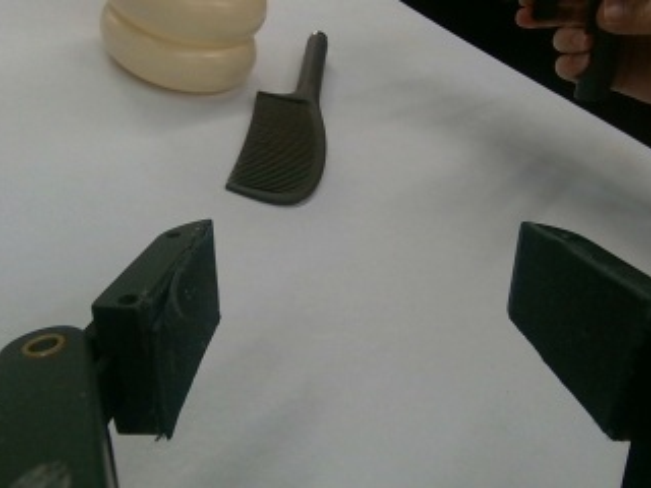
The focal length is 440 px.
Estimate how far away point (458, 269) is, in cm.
25.7
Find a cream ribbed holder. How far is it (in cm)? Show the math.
Pixel: (180, 41)
Opposite edges: (104, 46), (255, 46)
Apparent size = 255 − 104 = 151 px
Actual size ≈ 9.6 cm
Distance from the camera = focal length × actual size / apparent size = 440 × 9.6 / 151 = 28.0 cm
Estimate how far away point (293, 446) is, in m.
0.160
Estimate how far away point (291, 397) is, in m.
0.172
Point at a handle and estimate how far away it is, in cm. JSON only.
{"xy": [308, 88], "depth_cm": 32.4}
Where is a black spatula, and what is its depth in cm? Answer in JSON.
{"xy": [275, 175], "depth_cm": 25.5}
